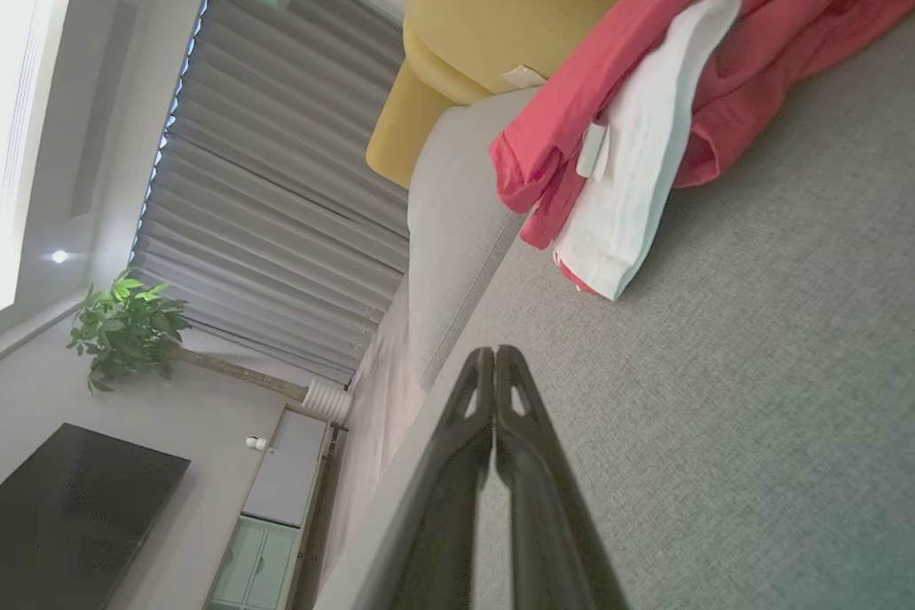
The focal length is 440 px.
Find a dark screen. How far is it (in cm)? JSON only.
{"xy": [37, 513], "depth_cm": 197.6}
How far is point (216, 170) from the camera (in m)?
3.40
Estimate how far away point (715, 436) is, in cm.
15.5
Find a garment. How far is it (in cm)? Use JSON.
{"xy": [658, 113], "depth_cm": 17.3}
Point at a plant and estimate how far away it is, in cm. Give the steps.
Pixel: (127, 326)
Edge pixels: (108, 391), (143, 283)
Size in the image = sqrt((143 - 108)**2 + (391 - 283)**2) = 114 px
Real size ~ 79.8 cm
Depth = focal length * real size / size in the image = 440 * 79.8 / 114 = 308.0 cm
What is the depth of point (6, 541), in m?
1.81
